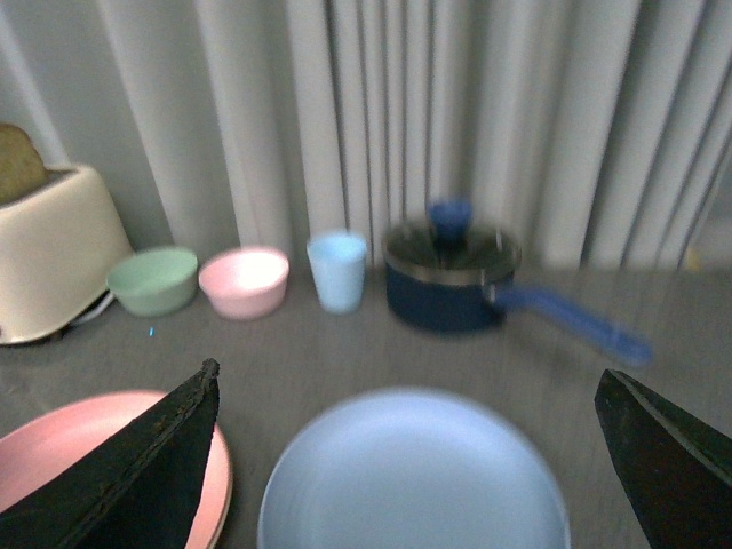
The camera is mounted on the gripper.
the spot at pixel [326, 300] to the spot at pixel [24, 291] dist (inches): 14
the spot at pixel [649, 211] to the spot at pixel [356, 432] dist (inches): 20
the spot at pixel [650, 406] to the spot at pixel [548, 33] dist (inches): 23
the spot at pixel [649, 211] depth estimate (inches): 25
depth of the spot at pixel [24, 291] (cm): 52
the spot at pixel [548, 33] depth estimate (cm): 54
